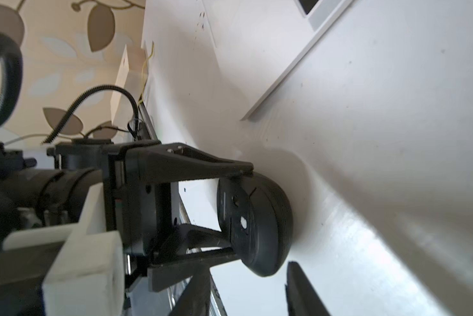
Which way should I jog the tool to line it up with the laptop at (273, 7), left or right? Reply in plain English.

I'm going with right.

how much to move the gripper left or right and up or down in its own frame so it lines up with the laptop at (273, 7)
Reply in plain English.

Shift 2.1 centimeters right and 10.8 centimeters up.

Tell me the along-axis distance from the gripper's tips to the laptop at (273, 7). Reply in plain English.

12.1 centimeters forward.

